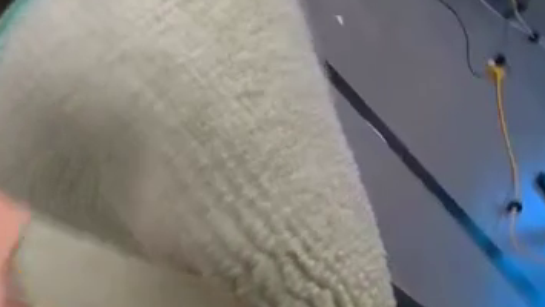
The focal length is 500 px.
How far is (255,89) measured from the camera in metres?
0.079

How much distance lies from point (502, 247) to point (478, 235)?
0.559 feet

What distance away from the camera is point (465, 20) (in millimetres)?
2705

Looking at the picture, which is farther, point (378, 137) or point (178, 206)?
point (378, 137)

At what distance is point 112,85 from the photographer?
0.268 ft

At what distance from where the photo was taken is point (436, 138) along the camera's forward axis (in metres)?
2.172

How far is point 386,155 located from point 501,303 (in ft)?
2.618

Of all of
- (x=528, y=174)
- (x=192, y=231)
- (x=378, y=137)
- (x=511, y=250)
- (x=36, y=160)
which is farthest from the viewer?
(x=528, y=174)

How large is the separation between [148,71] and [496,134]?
2652 millimetres

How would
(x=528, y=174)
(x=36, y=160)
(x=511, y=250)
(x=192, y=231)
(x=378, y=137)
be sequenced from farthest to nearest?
(x=528, y=174)
(x=511, y=250)
(x=378, y=137)
(x=36, y=160)
(x=192, y=231)

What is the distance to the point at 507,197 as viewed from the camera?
2.329m

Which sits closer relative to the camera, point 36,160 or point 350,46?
point 36,160

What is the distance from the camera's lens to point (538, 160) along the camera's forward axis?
262.2 centimetres

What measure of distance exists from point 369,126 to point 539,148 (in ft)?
4.243

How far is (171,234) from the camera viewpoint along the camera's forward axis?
0.076 metres

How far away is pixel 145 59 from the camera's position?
0.265 ft

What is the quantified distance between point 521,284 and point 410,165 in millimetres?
765

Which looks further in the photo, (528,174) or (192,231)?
(528,174)

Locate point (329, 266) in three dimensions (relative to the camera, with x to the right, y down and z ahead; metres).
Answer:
(0.008, 0.016, 0.069)

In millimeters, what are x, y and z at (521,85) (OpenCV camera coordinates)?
(1396, -382, 2805)

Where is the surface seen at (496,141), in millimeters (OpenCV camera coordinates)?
(1104, -55, 2452)

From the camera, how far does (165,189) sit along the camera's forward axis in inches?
3.03

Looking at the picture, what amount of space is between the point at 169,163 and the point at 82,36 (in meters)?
0.028
